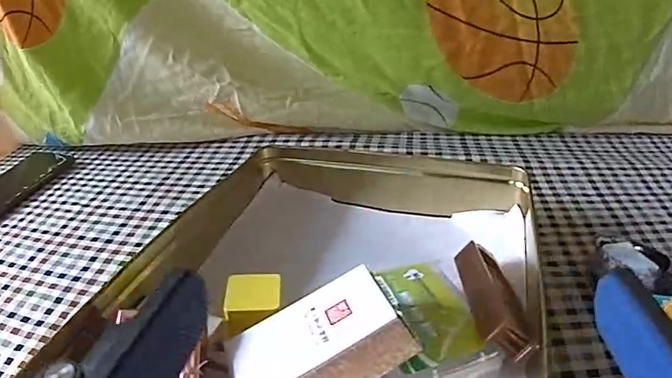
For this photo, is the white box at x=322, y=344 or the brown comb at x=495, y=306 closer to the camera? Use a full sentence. Of the two, the white box at x=322, y=344 and the brown comb at x=495, y=306, the one nearest the camera is the white box.
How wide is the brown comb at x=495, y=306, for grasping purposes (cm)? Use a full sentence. From the image, the width of the brown comb at x=495, y=306 is estimated at 2.2 cm.
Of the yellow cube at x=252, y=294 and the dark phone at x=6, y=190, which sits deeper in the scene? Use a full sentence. Given the yellow cube at x=252, y=294 and the dark phone at x=6, y=190, the farther one from the lens is the dark phone.
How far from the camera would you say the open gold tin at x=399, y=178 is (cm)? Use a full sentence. The z-distance from the camera to the open gold tin at x=399, y=178 is 33.5 cm.
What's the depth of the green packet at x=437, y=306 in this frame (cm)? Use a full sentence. Measured from the camera, the green packet at x=437, y=306 is 21.4 cm away.
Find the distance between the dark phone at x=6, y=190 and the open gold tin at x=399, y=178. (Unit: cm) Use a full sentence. The distance separating the dark phone at x=6, y=190 and the open gold tin at x=399, y=178 is roughly 38.1 cm.
